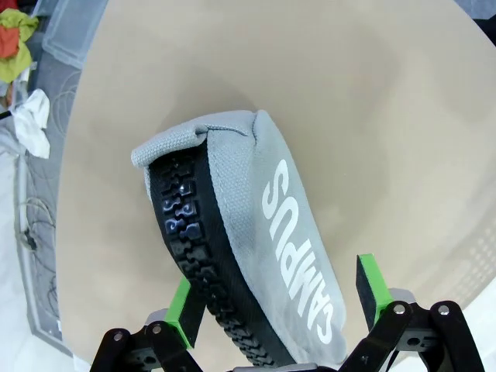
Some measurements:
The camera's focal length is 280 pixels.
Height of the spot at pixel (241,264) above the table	8.7 cm
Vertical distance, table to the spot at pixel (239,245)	8.5 cm
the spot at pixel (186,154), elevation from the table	6.9 cm
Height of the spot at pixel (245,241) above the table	8.2 cm
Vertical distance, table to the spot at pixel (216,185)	7.7 cm
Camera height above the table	16.5 cm
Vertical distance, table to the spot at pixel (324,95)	0.0 cm
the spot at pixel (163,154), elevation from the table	6.9 cm
